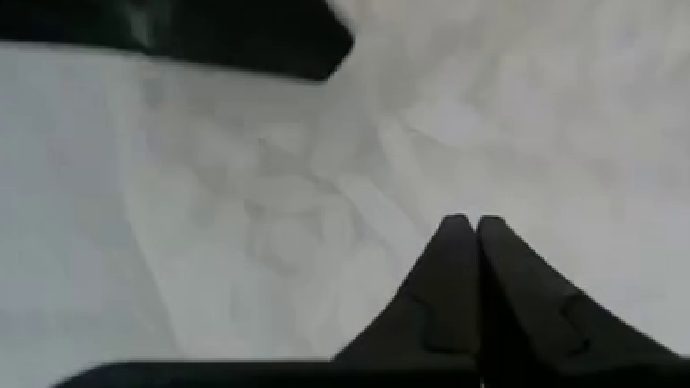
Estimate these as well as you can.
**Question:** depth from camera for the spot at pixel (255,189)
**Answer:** 26.0 centimetres

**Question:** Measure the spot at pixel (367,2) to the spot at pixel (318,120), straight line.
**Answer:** 5.9 centimetres

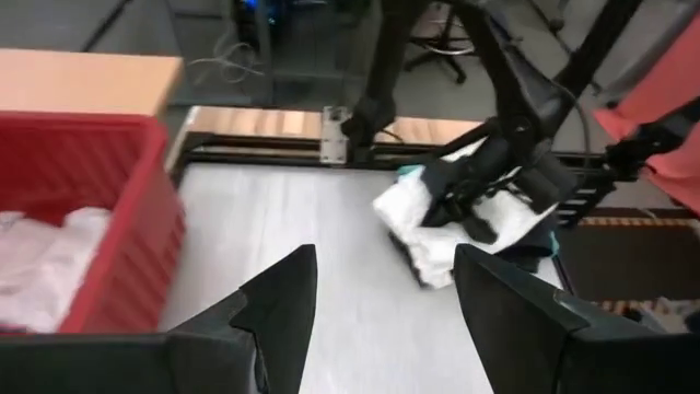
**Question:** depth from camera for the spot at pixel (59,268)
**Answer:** 51.7 centimetres

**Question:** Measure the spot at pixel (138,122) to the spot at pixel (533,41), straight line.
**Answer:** 347.9 centimetres

